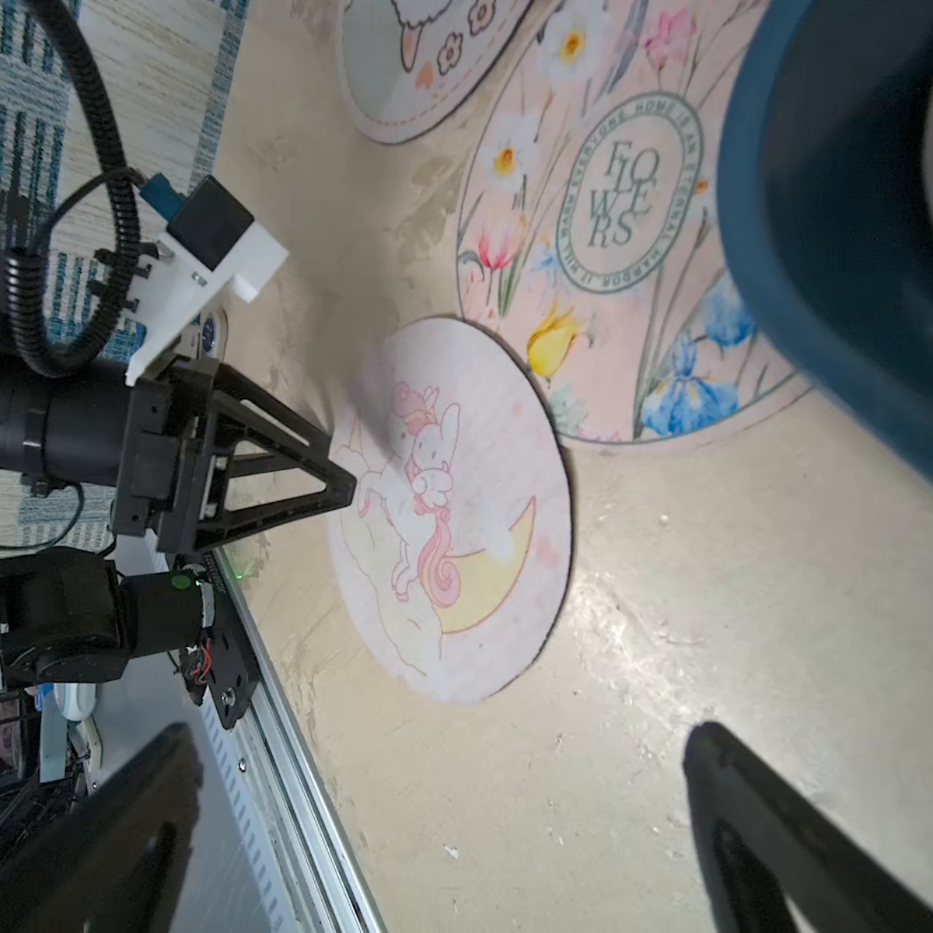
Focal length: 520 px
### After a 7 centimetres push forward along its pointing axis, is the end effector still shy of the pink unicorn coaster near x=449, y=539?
Yes

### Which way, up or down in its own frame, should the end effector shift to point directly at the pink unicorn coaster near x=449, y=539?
Down

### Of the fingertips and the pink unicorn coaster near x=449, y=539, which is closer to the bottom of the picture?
The fingertips

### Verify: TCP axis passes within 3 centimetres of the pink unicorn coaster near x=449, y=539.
No

